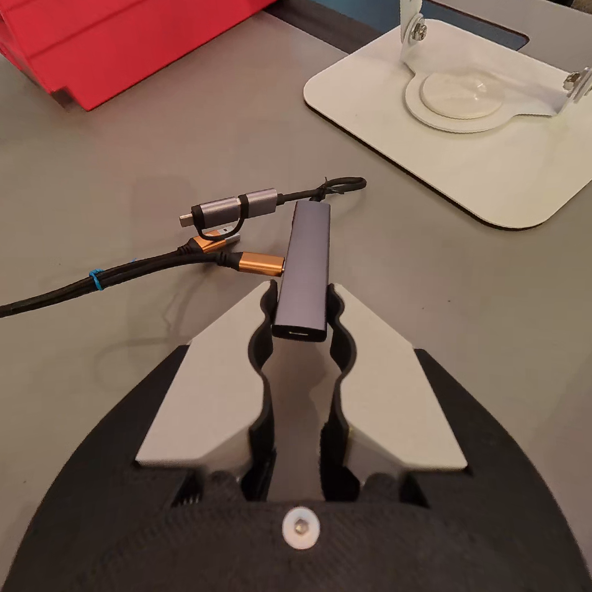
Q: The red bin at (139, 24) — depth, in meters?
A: The red bin at (139, 24) appears at a camera distance of 0.293 meters.
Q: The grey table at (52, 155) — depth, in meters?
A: The grey table at (52, 155) appears at a camera distance of 0.285 meters.
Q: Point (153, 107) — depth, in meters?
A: Point (153, 107) appears at a camera distance of 0.304 meters.
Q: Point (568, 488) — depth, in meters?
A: Point (568, 488) appears at a camera distance of 0.132 meters.
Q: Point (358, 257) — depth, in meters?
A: Point (358, 257) appears at a camera distance of 0.203 meters.
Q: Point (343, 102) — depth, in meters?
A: Point (343, 102) appears at a camera distance of 0.271 meters.
